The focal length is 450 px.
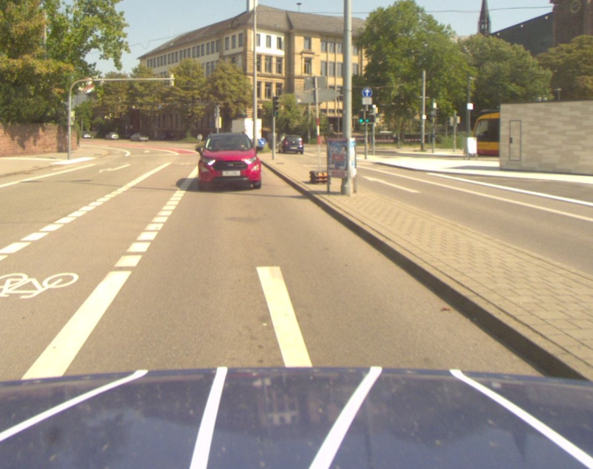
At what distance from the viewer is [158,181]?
15.7 meters

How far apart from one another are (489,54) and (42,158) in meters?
61.9

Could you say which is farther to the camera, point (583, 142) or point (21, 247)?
point (583, 142)

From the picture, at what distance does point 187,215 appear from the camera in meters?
9.35

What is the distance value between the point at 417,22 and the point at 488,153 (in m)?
37.0

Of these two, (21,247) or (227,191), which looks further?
(227,191)

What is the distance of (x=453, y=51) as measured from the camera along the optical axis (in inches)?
2411

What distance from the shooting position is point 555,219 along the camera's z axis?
9.83 metres

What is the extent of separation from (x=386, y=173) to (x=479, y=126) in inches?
680

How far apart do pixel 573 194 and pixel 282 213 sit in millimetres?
8768

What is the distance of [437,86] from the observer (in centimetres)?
6230

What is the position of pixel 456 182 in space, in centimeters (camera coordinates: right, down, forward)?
(525, -186, 1643)

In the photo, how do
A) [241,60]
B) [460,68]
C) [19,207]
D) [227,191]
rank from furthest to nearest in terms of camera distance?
[241,60]
[460,68]
[227,191]
[19,207]

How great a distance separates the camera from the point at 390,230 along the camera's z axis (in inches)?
288

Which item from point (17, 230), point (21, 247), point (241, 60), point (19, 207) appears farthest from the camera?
point (241, 60)

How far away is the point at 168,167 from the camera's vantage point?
2171 cm

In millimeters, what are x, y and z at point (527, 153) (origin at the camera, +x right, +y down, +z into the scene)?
(9178, -3441, 19913)

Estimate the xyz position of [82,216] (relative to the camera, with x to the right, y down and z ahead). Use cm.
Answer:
(-457, -33, 920)

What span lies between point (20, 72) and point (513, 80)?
6389 centimetres

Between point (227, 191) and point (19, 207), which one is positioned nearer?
point (19, 207)

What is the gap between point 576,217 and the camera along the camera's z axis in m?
10.2

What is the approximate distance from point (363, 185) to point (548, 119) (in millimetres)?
9781

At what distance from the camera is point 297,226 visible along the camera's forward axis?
813 cm
